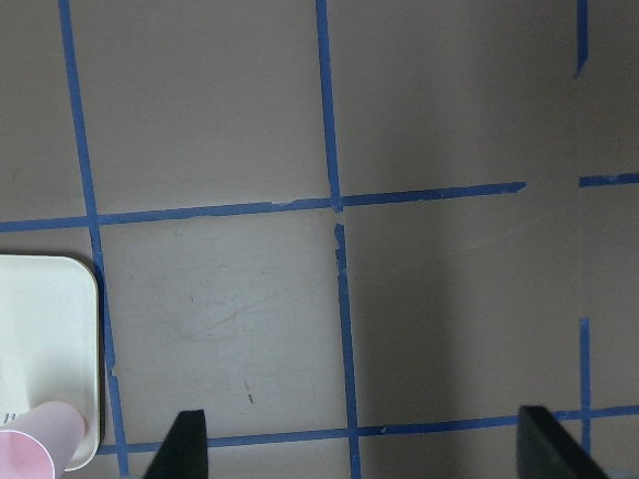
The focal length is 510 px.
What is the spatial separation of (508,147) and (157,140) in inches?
13.42

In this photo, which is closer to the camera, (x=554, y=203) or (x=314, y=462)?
(x=554, y=203)

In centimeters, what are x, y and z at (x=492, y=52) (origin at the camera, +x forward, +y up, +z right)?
(48.2, 17.8, 16.5)

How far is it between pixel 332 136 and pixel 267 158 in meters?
0.066

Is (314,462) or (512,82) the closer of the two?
(512,82)

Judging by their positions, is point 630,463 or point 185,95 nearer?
point 185,95

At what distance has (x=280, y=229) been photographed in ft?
1.653

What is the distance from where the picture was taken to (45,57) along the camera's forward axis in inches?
19.05

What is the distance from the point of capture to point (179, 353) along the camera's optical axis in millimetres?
520

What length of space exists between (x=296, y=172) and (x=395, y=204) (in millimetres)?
102

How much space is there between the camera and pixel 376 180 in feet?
1.633

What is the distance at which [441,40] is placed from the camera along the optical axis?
481mm

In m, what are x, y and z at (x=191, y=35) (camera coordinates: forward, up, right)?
(0.481, 0.193, -0.122)

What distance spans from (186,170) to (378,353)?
26.6cm

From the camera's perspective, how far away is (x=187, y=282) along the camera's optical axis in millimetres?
511

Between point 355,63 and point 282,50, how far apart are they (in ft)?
0.232

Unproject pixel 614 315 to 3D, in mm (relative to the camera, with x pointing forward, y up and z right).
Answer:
(514, -77, 299)

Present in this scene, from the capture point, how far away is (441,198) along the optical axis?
50.0 cm

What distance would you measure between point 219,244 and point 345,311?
14.3cm

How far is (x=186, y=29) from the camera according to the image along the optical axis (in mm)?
480

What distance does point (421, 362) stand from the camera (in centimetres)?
52.1
